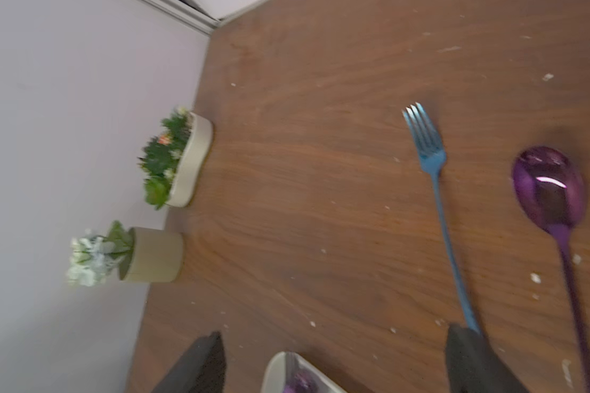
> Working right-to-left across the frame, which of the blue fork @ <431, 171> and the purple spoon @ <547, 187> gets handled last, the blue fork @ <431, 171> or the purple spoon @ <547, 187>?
The blue fork
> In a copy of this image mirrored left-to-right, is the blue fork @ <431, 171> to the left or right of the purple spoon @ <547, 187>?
Right
